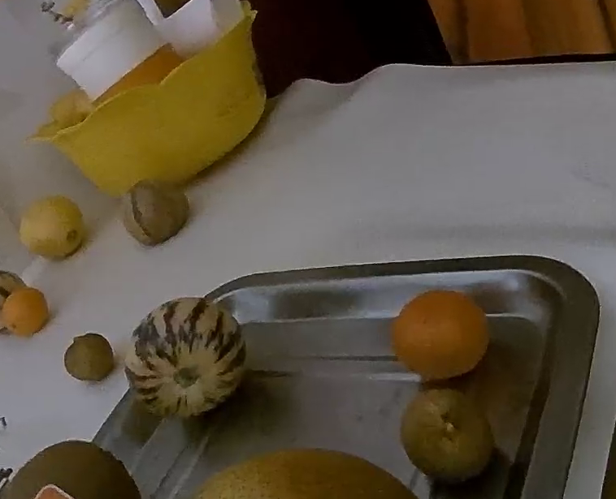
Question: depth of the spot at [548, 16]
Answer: 24.9 in

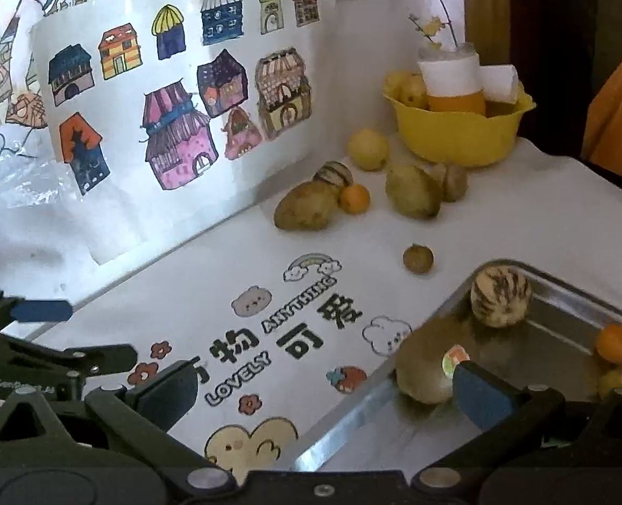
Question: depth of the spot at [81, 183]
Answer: 13.9 in

